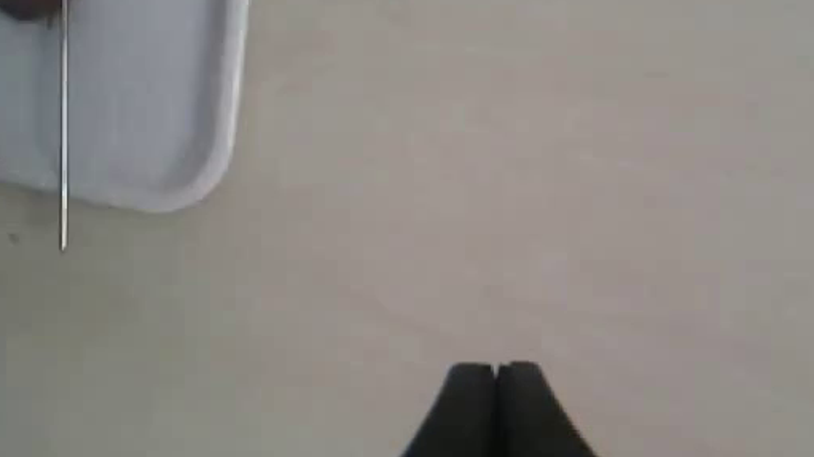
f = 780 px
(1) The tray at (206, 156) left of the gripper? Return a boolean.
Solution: True
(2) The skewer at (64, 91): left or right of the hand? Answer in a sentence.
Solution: Aligning the TCP with the skewer at (64, 91) requires a shift to the left.
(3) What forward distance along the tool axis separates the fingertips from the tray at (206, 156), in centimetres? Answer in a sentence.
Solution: The axial distance from the jaws to the tray at (206, 156) is 16.1 centimetres.
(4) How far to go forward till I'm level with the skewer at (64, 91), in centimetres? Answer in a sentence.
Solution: Only counting the approach direction, the skewer at (64, 91) is forward of the fingertip plane by 18.3 centimetres.
